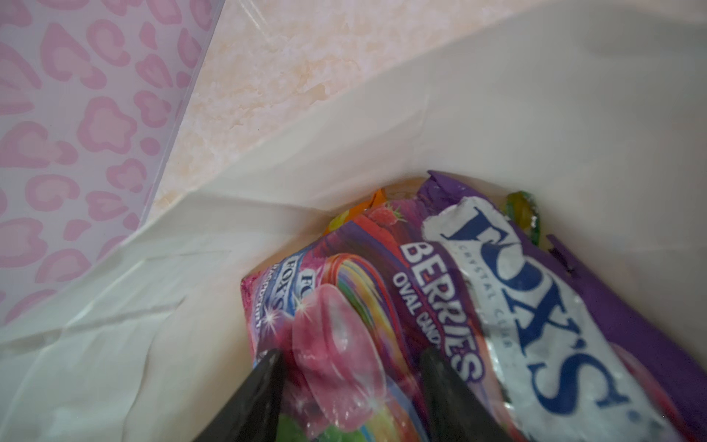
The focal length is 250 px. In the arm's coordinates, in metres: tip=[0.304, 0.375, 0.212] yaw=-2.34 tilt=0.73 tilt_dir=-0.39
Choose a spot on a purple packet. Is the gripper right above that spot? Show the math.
Purple packet: at (516, 305)
Where the gripper would land: (352, 363)
Gap right in the image ≈ 0.058 m
Gap up in the image ≈ 0.022 m
Image right, in the arm's axes = (cos(yaw), sin(yaw)) = (cos(-2.34), sin(-2.34)) = (-0.696, -0.718)
Image up, in the arm's axes = (-sin(yaw), cos(yaw)) = (0.718, -0.696)
Move = gap right × image right + gap up × image up = 0.058 × (-0.696, -0.718) + 0.022 × (0.718, -0.696) = (-0.025, -0.057) m
New position = tip + move = (0.304, 0.375) + (-0.025, -0.057) = (0.279, 0.318) m
Length of the move = √((-0.025)² + (-0.057)²) = 0.062 m
Lined up (within 0.02 m)? 0.062 ≥ 0.02, so no
